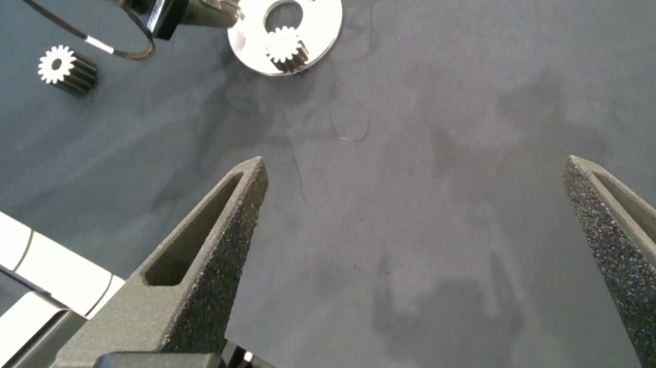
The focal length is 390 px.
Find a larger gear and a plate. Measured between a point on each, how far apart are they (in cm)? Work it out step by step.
Larger gear: at (60, 66), depth: about 45.2 cm
Plate: at (320, 20), depth: about 42.3 cm
Difference in the image plane: about 31.5 cm
Depth difference = 45.2 - 42.3 = 2.9 cm
Straight-line distance = sqrt(difference in the image plane^2 + depth difference^2) = sqrt(31.5^2 + 2.9^2) = 31.6 cm
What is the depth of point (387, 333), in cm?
35.6
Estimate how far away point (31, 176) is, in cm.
46.6
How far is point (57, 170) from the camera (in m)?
0.461
